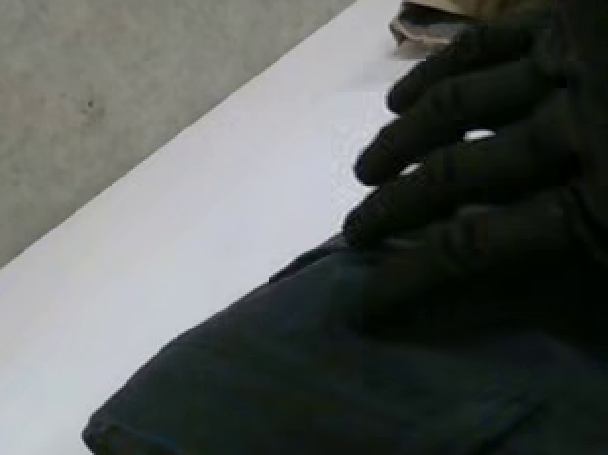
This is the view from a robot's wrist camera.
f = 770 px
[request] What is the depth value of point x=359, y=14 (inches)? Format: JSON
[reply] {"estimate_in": 34.6}
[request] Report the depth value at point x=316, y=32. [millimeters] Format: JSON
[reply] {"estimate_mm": 905}
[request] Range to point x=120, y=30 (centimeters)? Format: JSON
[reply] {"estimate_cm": 73.5}
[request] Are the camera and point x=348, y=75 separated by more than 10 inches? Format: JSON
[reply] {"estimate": true}
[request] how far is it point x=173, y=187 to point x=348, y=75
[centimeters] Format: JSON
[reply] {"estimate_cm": 19.5}
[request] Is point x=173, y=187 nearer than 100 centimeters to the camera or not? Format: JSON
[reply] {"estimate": true}
